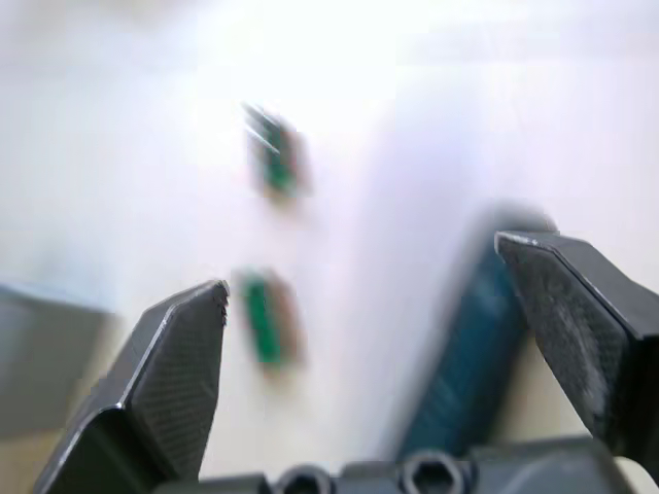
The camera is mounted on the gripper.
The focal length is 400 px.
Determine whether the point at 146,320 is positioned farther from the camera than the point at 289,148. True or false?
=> false
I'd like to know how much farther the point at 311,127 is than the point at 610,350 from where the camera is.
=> 6.0 inches
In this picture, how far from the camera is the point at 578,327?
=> 2.8 inches
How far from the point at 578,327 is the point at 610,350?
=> 0.3 inches
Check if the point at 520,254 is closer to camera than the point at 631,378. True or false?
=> false
